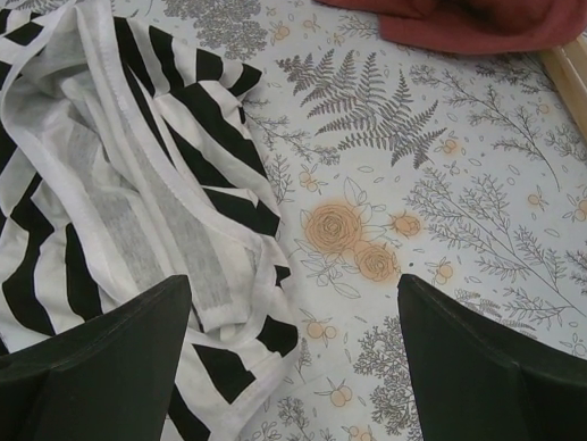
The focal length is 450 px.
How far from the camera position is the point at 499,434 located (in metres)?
0.07

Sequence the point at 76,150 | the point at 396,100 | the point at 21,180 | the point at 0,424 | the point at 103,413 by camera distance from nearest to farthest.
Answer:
the point at 0,424
the point at 103,413
the point at 76,150
the point at 21,180
the point at 396,100

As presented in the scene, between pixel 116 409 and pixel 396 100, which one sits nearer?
pixel 116 409

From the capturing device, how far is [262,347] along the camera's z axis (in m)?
0.26

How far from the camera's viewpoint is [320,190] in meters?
0.35

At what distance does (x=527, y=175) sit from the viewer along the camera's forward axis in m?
0.36

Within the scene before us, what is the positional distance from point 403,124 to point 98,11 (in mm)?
242

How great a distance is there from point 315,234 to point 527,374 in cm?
27.1

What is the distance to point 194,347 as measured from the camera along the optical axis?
0.824 ft

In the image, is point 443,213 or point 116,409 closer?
point 116,409

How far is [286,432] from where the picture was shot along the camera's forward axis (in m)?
0.29

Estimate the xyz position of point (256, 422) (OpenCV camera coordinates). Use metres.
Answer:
(-0.025, 0.133, 0.290)

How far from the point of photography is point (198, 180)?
313mm

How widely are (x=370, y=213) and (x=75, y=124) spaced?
218 mm

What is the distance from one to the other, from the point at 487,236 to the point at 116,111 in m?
0.28

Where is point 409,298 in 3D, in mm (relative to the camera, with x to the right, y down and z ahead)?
(35, 24, 135)

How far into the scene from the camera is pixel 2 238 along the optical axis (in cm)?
32.0

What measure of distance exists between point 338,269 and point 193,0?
291mm

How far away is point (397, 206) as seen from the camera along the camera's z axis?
348 mm

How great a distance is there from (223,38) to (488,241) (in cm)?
28.8

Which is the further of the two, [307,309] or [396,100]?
[396,100]

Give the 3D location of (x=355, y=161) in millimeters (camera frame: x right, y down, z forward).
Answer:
(51, -47, 362)

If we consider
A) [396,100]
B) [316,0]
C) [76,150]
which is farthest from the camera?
[316,0]
